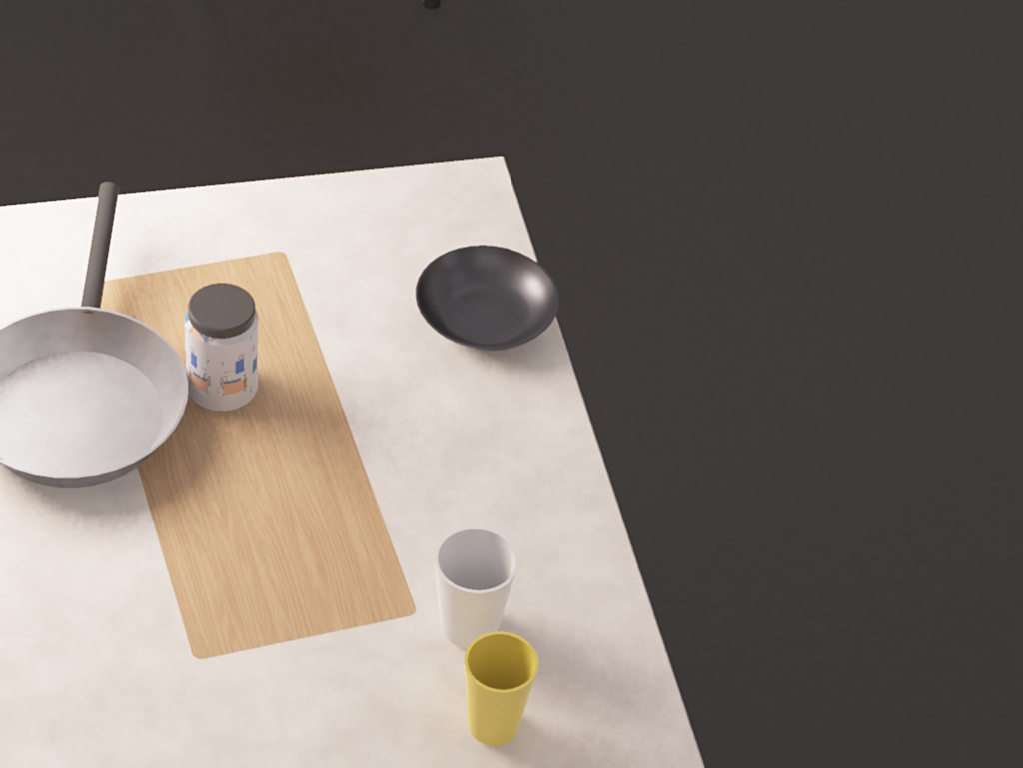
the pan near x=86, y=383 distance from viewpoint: 9 feet
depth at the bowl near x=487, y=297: 10 feet
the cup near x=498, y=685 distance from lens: 8 feet
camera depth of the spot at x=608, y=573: 9 feet
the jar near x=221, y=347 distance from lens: 9 feet
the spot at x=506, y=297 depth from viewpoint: 10 feet
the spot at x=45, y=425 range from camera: 9 feet
